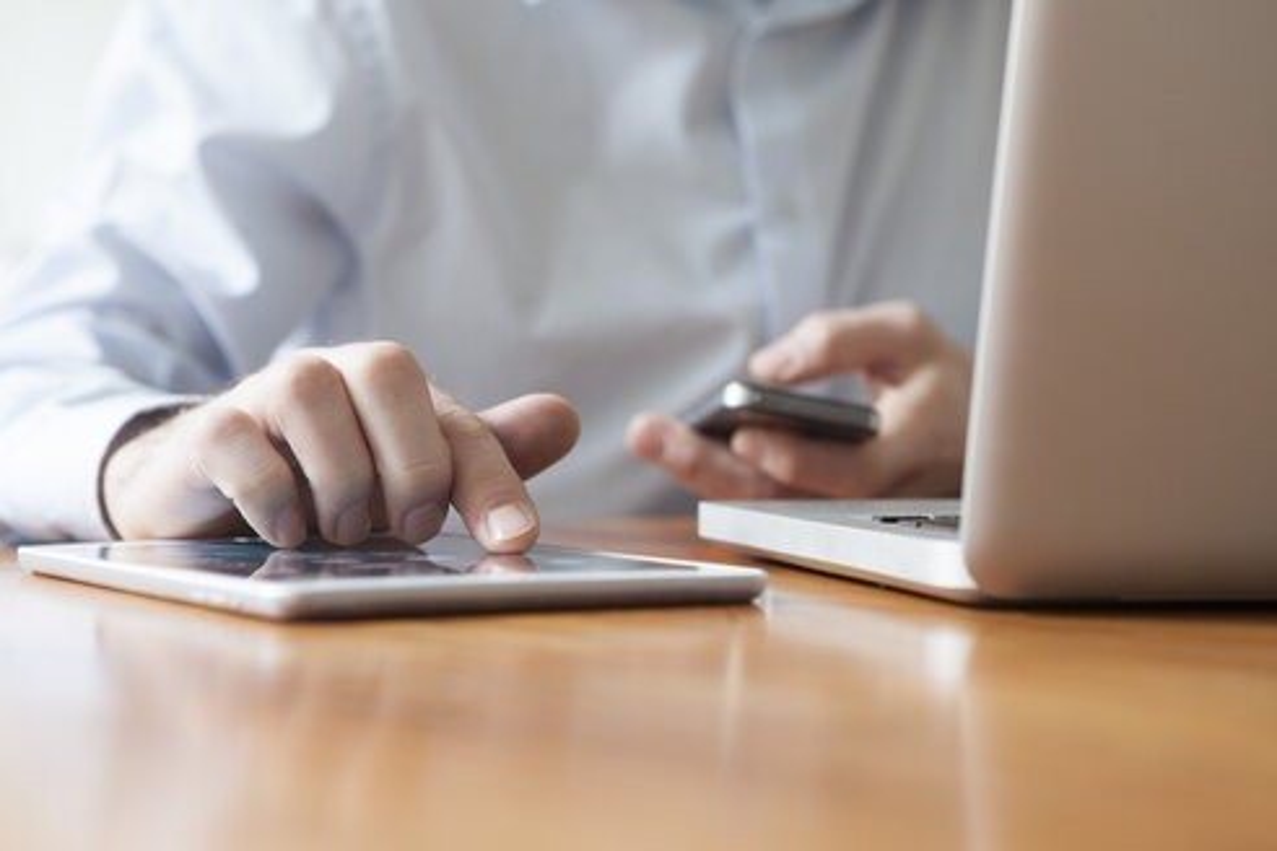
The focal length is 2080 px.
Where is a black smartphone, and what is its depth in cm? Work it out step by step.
Pixel: (785, 413)
Edge pixels: (702, 408), (875, 421)
Span in pixels = √((875 − 702)² + (421 − 408)²) = 173 px
True span ≈ 8.2 cm
Depth = focal length × true span / span in pixels = 2080 × 8.2 / 173 = 98.6 cm
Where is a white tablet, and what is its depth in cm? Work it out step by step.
Pixel: (388, 577)
Edge pixels: (24, 566), (761, 587)
Span in pixels = √((761 − 24)² + (587 − 566)²) = 737 px
True span ≈ 22.8 cm
Depth = focal length × true span / span in pixels = 2080 × 22.8 / 737 = 64.3 cm
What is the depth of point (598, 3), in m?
1.40
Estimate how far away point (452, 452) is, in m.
0.73
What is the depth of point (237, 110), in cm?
126.4
